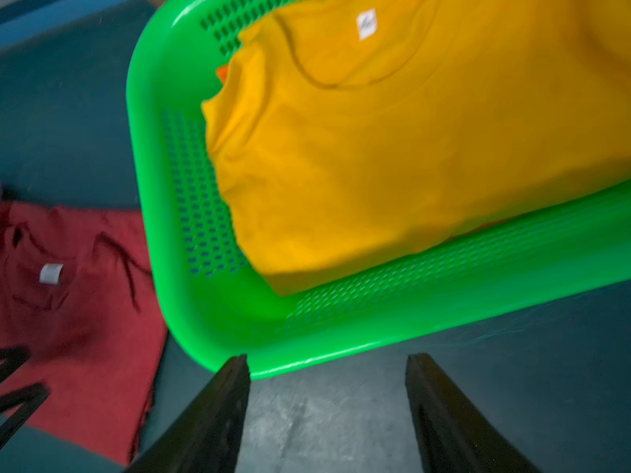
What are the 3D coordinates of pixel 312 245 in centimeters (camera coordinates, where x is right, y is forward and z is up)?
(-0.2, 21.3, -0.7)

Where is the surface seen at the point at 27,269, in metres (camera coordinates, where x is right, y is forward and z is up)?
(-0.353, 0.333, -0.038)

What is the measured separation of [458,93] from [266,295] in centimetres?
21.2

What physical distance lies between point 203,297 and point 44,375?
0.904 ft

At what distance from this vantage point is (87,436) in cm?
28.9

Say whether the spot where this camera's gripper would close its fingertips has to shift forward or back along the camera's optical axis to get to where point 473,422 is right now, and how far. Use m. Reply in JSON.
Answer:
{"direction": "back", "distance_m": 0.035}

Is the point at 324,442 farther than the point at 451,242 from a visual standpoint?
Yes

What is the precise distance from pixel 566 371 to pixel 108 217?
456 mm

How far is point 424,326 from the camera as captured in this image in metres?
0.147

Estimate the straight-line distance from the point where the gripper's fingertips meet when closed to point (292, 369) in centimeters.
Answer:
7.0

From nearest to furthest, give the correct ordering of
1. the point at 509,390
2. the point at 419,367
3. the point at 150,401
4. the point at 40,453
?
the point at 419,367 → the point at 509,390 → the point at 150,401 → the point at 40,453

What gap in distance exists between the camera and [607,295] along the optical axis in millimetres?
193

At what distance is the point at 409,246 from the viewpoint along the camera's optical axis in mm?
205

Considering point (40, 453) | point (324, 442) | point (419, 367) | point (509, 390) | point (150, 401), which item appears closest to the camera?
point (419, 367)

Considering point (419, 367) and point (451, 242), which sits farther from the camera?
point (451, 242)

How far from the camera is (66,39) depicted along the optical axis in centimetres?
39.3

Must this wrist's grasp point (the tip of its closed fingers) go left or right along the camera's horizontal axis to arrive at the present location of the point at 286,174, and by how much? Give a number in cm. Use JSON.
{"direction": "left", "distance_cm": 2.7}

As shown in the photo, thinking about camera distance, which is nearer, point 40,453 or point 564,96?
point 564,96

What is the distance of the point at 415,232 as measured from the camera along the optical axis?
20.2 centimetres

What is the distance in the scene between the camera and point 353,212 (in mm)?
210

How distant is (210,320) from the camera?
0.186 meters

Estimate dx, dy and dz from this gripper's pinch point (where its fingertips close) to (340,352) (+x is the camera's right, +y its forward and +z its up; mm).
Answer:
(12, 58, -14)

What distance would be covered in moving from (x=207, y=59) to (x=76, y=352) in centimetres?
32.2

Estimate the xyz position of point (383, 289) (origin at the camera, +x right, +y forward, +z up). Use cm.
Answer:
(4.7, 18.1, -3.4)

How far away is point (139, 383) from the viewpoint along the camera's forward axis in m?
0.279

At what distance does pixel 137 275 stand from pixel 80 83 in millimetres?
287
